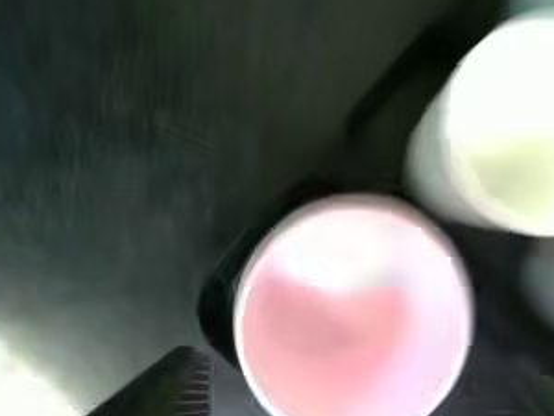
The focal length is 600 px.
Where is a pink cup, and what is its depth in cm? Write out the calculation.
Location: (355, 291)
Edge pixels: (235, 321), (471, 321)
Apparent size = 471 − 235 = 236 px
Actual size ≈ 8.0 cm
Distance = focal length × actual size / apparent size = 600 × 8.0 / 236 = 20.3 cm
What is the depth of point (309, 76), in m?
0.30
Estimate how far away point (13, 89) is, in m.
0.28
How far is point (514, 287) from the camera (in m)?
0.30
